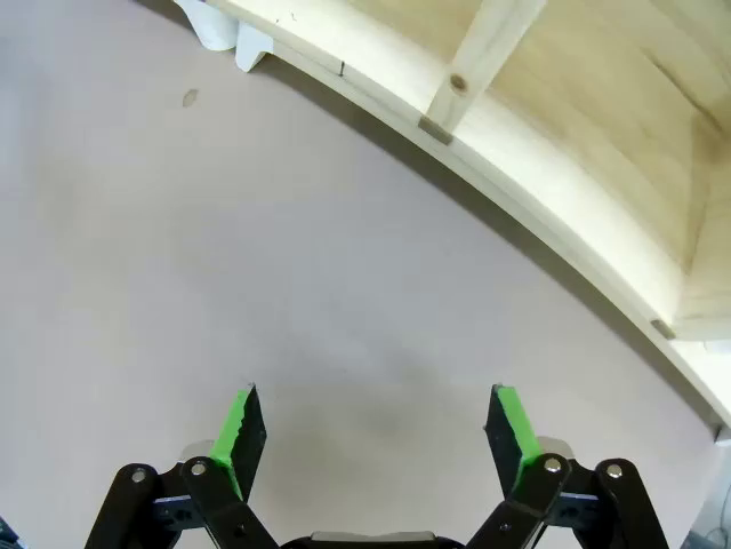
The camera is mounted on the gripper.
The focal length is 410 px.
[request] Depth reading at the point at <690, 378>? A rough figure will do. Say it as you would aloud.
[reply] twenty-four centimetres
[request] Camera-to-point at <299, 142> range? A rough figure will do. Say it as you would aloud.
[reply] twenty-seven centimetres
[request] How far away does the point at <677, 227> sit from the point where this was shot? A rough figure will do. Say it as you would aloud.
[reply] twenty-two centimetres
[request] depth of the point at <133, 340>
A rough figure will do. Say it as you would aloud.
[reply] twenty-three centimetres
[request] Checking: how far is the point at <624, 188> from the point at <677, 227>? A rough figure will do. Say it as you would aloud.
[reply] five centimetres
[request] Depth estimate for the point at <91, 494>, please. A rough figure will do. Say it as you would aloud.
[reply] twenty-one centimetres
